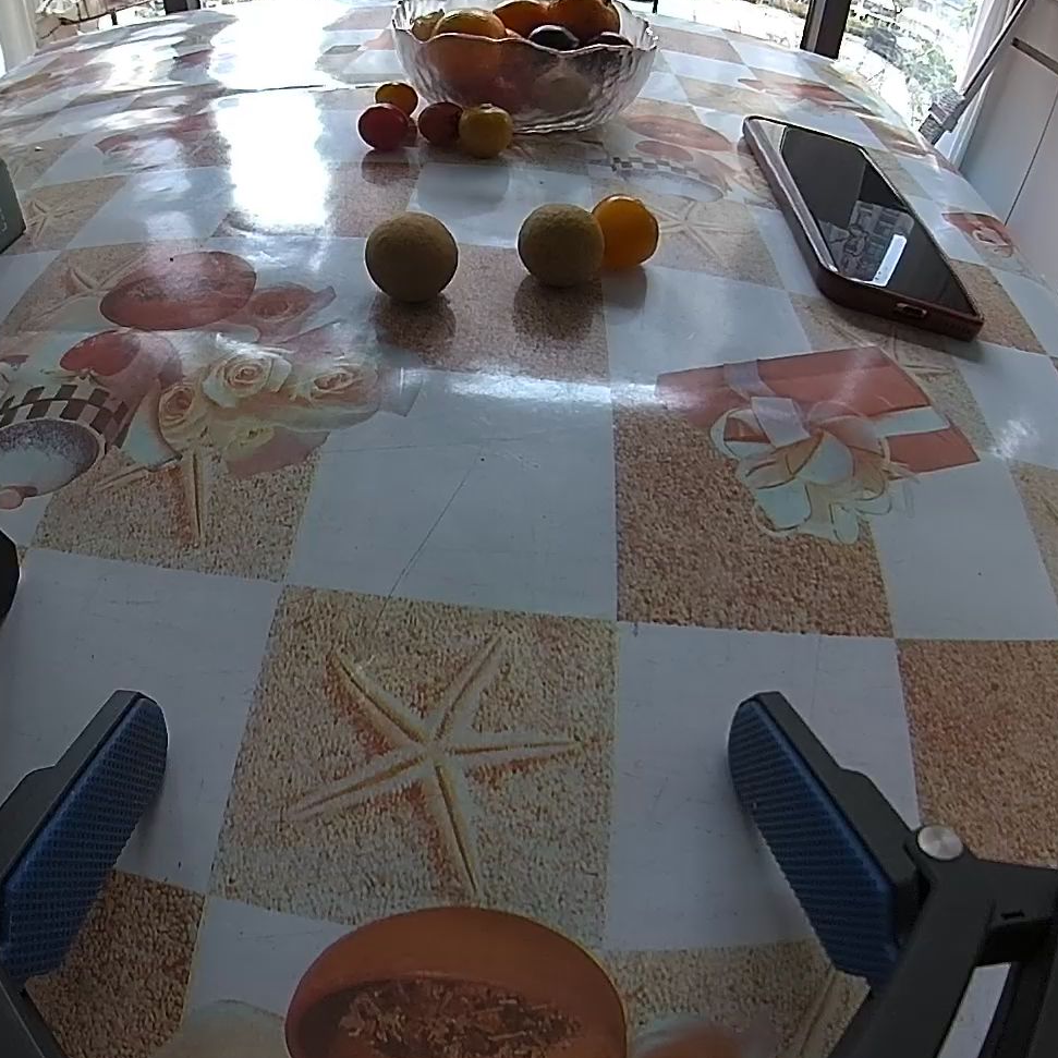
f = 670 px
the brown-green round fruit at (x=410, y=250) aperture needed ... 2.5 centimeters
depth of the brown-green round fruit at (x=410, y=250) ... 17.0 centimeters
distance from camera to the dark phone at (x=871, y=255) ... 20.0 centimeters
